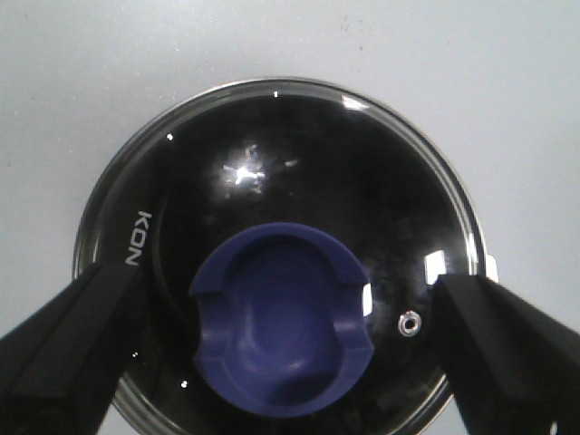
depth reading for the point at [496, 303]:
10cm.
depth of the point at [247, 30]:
27cm.
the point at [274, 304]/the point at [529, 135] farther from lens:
The point at [529, 135].
